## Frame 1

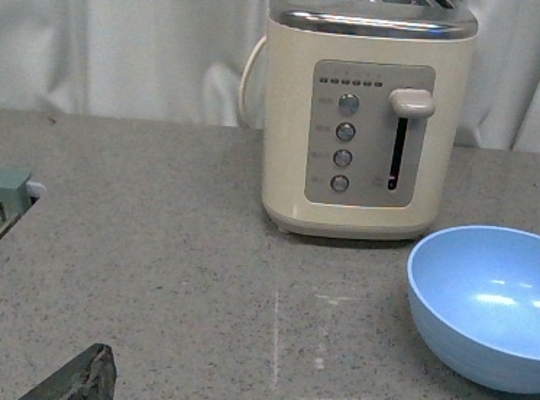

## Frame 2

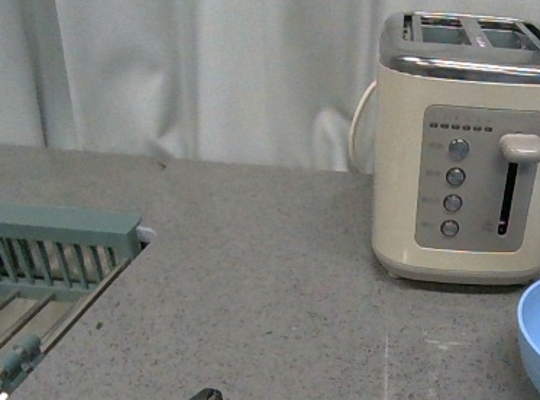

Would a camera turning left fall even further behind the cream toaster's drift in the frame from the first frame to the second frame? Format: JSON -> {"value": "yes"}
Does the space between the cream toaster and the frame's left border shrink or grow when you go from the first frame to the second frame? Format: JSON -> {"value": "grow"}
